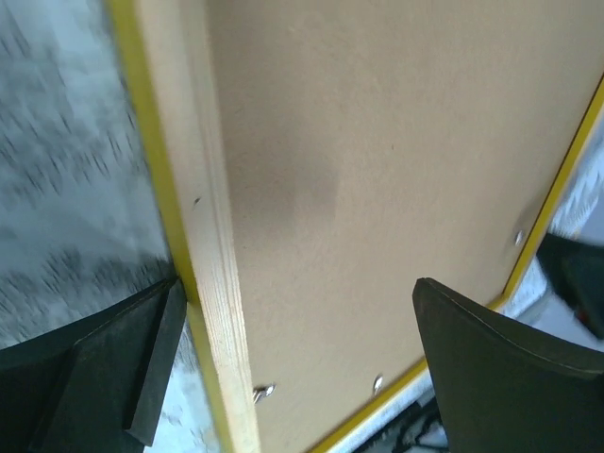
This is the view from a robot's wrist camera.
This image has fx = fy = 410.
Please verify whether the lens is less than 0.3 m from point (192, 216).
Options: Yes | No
Yes

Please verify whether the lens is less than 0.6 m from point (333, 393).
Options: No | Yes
Yes

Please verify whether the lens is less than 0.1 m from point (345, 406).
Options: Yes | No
No

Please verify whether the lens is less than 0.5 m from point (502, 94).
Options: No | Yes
Yes

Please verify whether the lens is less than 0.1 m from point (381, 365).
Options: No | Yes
No

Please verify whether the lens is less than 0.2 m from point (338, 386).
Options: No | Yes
No

